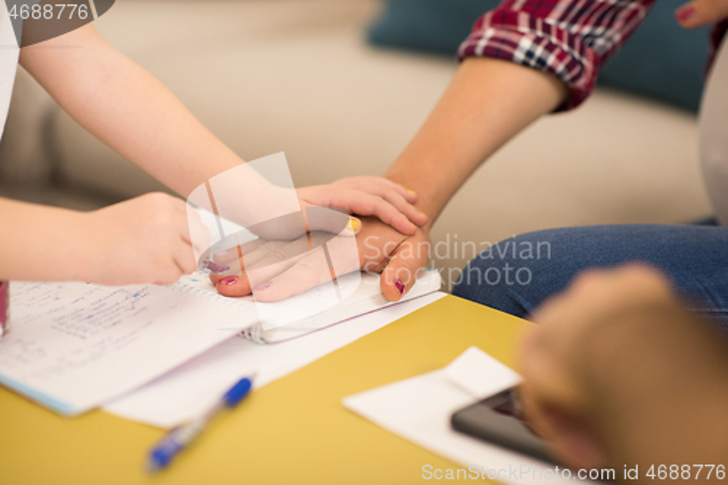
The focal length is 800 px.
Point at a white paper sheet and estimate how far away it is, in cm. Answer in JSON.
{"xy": [240, 363], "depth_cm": 70.2}
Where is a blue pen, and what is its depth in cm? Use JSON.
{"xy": [194, 427], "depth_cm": 60.7}
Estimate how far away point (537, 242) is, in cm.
91.6
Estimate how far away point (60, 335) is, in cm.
70.2
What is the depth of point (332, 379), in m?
0.688
